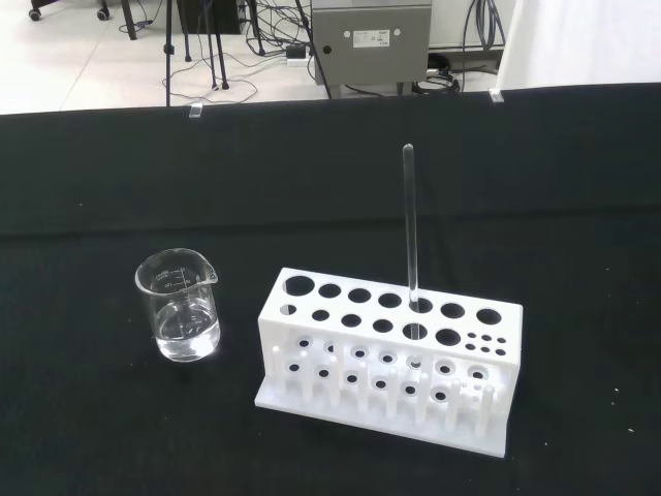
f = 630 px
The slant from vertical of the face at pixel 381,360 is 8 deg.
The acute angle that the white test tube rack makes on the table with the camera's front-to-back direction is 75 deg.
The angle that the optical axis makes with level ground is 41 deg.
